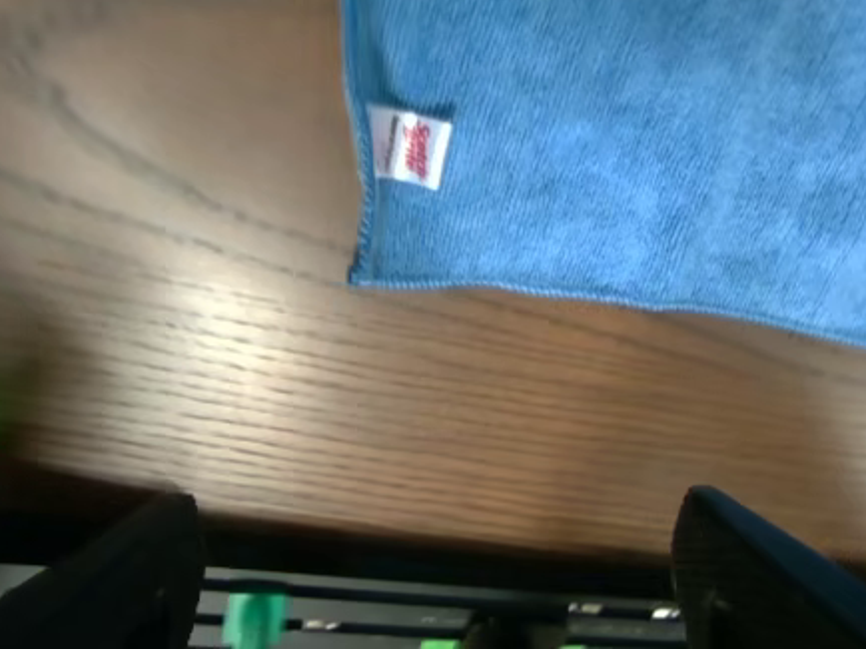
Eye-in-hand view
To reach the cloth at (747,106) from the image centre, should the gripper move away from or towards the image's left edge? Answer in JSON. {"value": "away from"}
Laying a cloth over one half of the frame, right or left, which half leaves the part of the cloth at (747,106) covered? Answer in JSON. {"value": "right"}
